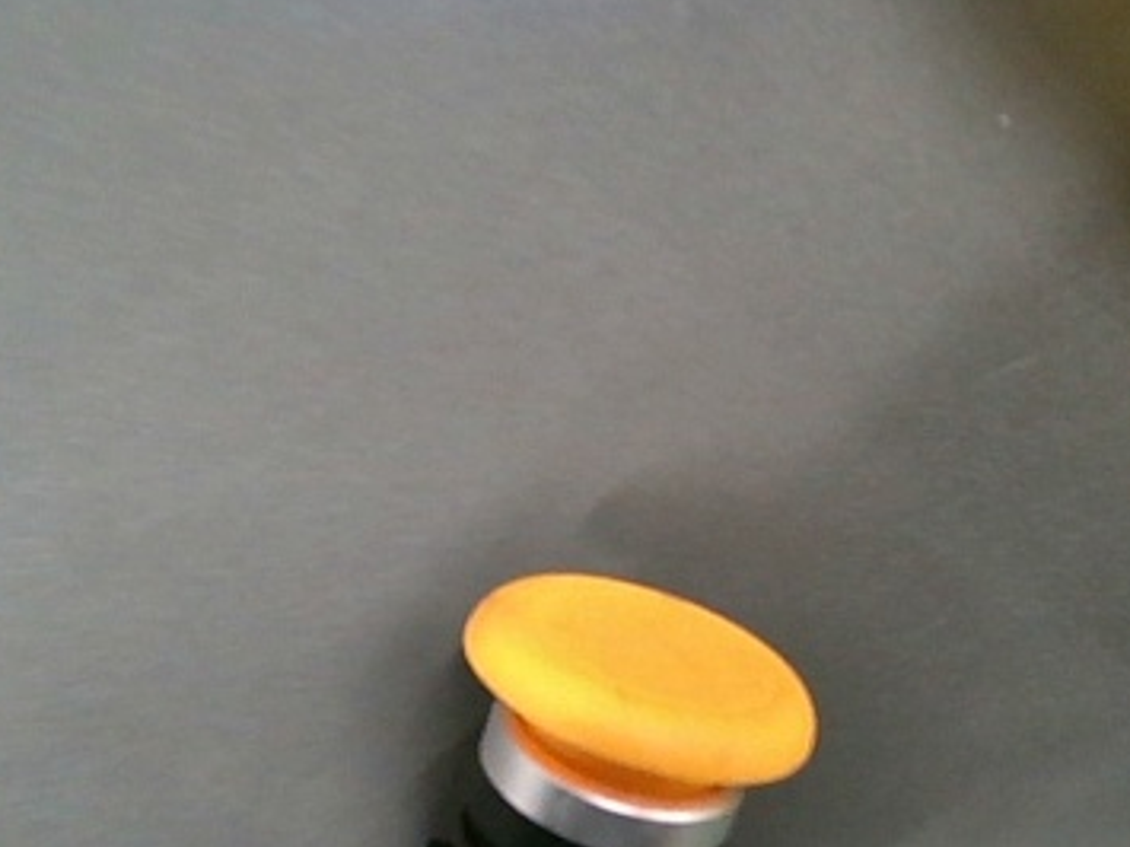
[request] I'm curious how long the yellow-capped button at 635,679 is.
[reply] Around 4 centimeters long.
